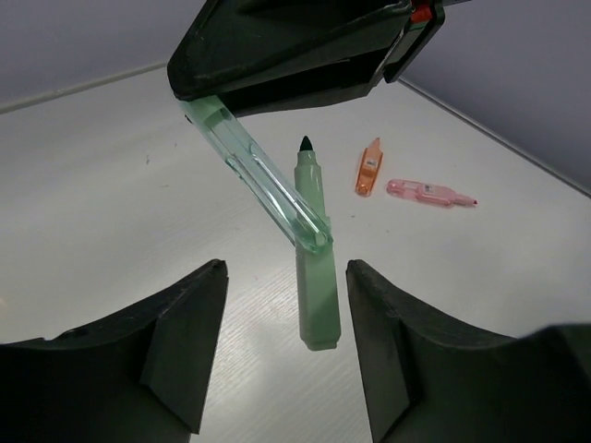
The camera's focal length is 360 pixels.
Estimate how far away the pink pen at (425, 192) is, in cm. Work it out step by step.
Real size ≈ 12.2 cm
Edges: (386, 185), (477, 203)
Apparent size = √((477 - 386)² + (203 - 185)²) = 93 px
Distance = focal length · real size / apparent size = 360 · 12.2 / 93 = 47.2 cm
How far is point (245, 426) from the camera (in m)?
0.28
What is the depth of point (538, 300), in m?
0.39
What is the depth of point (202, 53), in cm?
11.8
